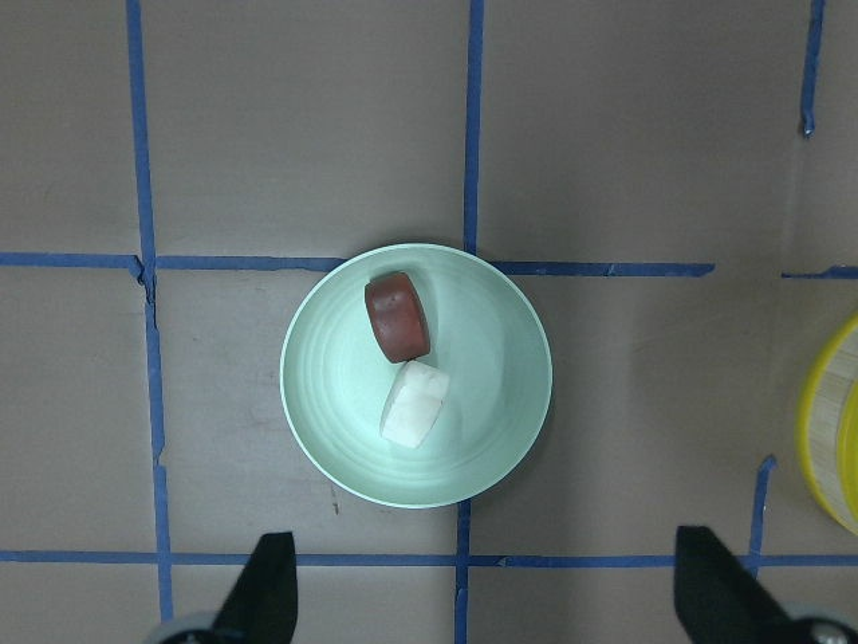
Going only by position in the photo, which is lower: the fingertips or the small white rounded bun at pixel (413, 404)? the fingertips
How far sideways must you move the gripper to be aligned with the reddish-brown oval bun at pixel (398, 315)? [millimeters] left by 38
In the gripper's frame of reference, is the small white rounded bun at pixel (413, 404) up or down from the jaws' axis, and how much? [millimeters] down by 29
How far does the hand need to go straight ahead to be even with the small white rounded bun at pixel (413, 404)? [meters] 0.271
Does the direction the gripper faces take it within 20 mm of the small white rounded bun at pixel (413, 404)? nope
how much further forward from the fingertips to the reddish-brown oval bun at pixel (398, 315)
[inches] 10.9
